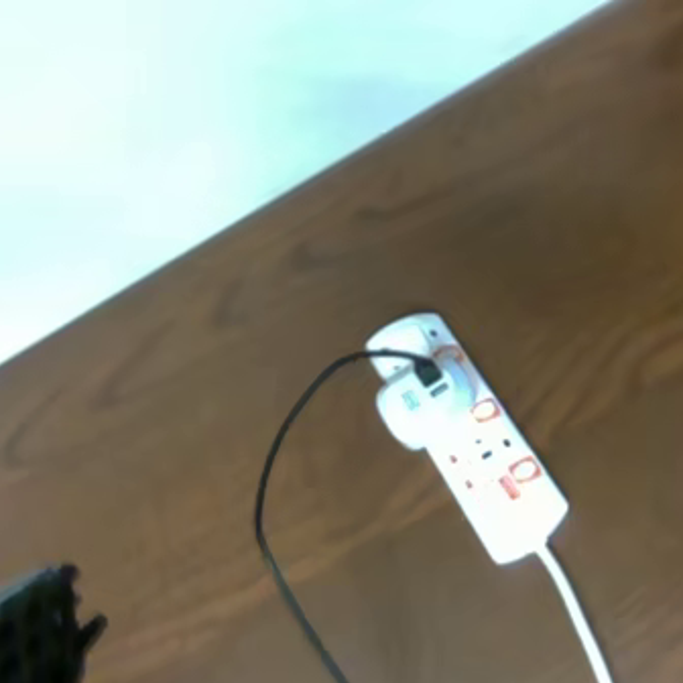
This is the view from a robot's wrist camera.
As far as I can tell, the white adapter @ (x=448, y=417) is 48 cm from the camera.
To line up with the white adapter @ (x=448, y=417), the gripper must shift right.
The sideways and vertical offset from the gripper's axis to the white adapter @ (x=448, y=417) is 5 cm to the right and 16 cm down.
